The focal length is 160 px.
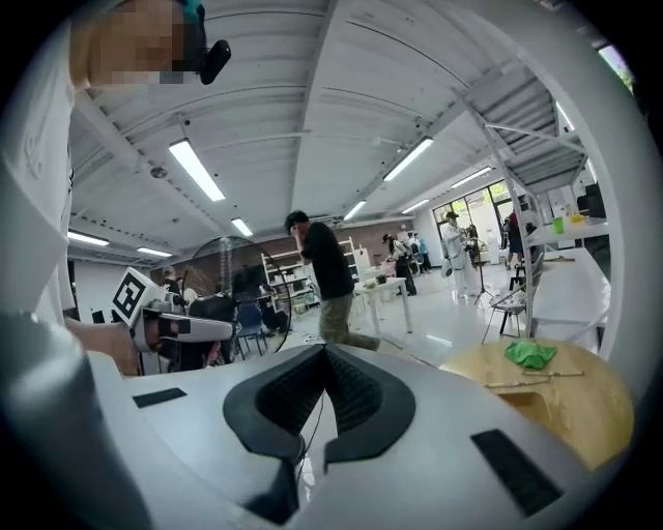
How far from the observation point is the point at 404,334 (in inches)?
78.55

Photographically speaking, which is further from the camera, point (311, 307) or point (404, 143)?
point (311, 307)

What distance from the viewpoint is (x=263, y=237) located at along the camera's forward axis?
476.6 cm

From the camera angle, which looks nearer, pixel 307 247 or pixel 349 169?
pixel 307 247

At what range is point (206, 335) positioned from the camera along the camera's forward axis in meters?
0.159

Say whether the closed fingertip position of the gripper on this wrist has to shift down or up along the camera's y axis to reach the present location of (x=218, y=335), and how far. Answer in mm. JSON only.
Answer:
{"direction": "down", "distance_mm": 41}

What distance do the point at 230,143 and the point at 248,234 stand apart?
2.943 m

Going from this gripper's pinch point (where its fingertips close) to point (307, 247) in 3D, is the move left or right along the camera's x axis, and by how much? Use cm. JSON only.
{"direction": "left", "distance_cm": 19.8}

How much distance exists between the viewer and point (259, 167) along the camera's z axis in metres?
2.165

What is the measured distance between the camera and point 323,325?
136.6 cm

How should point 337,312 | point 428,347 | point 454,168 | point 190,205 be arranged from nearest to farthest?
point 337,312
point 428,347
point 190,205
point 454,168

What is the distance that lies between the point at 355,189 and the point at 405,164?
1657mm

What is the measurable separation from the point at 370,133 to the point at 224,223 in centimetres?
394.1

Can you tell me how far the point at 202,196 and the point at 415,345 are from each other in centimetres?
416.9

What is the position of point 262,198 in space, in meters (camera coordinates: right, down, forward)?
(-1.466, -1.449, 3.101)

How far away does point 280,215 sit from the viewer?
13.776ft

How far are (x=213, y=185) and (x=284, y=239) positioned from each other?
128.27 inches

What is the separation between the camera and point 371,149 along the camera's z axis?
2.386 metres

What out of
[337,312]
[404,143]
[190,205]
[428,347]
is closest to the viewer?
[337,312]

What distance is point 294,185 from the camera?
2722 mm

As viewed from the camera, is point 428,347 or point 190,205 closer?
point 428,347

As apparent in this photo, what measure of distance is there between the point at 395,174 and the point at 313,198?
6.554 feet

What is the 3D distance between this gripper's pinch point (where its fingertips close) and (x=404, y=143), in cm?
299.9

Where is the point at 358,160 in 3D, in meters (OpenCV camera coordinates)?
(0.553, -2.004, 2.672)

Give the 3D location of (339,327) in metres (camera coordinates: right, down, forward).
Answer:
(0.080, 0.558, 1.336)

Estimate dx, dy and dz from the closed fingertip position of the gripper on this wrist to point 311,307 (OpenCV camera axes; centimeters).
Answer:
(-60.8, 135.0, 487.0)

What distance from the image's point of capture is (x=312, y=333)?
2.910 meters
